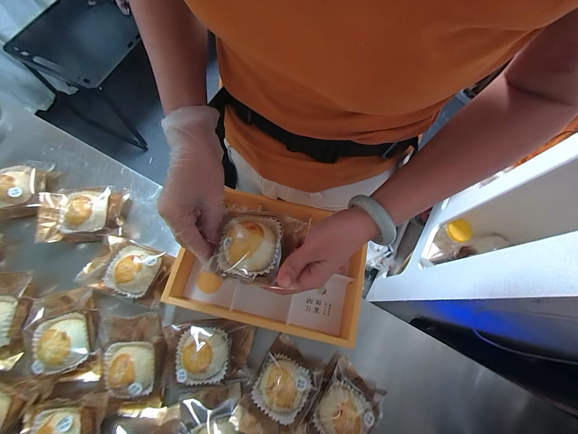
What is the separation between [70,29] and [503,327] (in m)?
1.951

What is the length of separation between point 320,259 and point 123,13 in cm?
152.4

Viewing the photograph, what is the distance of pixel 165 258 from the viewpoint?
1.254 feet

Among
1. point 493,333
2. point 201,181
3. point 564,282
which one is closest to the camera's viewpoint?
point 201,181

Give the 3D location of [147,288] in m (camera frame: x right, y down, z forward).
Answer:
(-0.199, 0.099, 0.361)

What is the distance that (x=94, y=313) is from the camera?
0.366 metres

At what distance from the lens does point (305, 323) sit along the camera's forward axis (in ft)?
1.245

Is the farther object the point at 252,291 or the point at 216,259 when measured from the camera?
the point at 252,291

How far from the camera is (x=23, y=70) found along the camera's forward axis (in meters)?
1.317

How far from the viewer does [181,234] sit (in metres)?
0.249

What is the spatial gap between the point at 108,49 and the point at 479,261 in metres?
1.568

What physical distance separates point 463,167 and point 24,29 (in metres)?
1.843

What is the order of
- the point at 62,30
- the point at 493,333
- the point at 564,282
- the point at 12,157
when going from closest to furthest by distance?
the point at 564,282
the point at 12,157
the point at 493,333
the point at 62,30

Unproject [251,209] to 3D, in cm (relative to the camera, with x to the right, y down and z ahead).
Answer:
(-6.3, -1.3, 43.2)

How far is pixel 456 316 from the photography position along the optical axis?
28.44 inches

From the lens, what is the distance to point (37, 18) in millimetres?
1190

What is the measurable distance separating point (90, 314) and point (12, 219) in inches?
9.20

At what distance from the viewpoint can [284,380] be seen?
324 millimetres

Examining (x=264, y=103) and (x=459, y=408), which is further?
(x=459, y=408)

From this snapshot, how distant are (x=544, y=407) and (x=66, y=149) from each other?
3.230 ft

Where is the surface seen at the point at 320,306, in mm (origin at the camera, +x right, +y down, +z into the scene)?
(47, 135, 390)

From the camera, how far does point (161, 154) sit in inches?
58.73

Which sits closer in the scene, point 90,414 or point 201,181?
point 201,181
